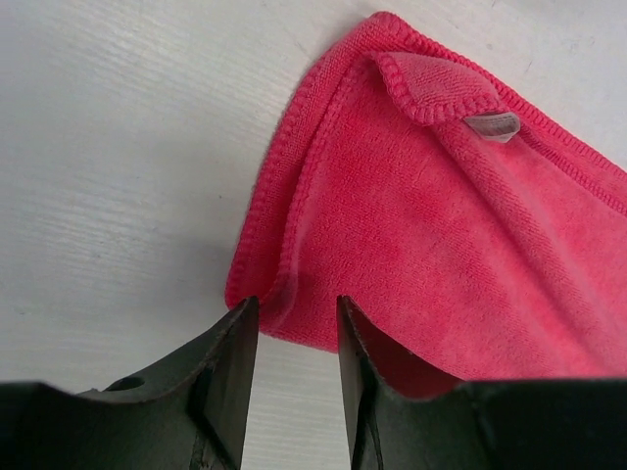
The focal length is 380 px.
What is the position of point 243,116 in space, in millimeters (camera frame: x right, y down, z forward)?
(-28, -45, 142)

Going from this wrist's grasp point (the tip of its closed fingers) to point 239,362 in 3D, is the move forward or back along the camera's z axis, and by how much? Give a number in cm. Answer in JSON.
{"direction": "back", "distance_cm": 4.1}

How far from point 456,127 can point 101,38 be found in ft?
0.42

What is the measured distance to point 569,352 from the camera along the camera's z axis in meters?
0.23

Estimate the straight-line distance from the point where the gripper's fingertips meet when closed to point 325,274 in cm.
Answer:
2.2

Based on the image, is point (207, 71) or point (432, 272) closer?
point (207, 71)

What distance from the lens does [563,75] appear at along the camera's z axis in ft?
0.58

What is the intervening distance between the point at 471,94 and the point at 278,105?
68mm

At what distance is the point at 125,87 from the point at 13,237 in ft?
0.22

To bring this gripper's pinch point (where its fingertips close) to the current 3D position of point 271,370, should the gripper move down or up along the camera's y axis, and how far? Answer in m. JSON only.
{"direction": "down", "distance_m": 0.037}

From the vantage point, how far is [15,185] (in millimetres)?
128

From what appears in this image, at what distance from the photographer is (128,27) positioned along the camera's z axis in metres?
0.12

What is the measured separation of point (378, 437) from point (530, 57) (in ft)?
0.58

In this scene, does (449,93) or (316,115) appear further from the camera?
(316,115)

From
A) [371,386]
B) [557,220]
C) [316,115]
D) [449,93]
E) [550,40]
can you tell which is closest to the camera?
[371,386]

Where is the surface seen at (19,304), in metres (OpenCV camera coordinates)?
(-0.111, 0.024, 0.139)

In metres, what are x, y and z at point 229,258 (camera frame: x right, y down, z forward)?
(-0.037, 0.008, 0.156)

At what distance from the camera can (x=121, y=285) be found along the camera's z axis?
0.15 meters

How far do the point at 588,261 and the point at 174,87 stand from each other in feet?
0.75

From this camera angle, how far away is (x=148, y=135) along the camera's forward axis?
13.5 cm

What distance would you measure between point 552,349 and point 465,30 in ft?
0.59

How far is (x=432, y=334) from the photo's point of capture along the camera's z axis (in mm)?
191

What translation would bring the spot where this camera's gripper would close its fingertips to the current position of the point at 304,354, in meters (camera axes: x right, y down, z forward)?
(0.001, 0.030, 0.031)

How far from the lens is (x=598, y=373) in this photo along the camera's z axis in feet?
0.77

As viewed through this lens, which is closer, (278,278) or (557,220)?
(278,278)

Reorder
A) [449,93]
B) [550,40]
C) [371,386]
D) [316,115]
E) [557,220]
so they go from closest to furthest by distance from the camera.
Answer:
1. [371,386]
2. [449,93]
3. [316,115]
4. [550,40]
5. [557,220]

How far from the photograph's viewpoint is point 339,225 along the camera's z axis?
161mm
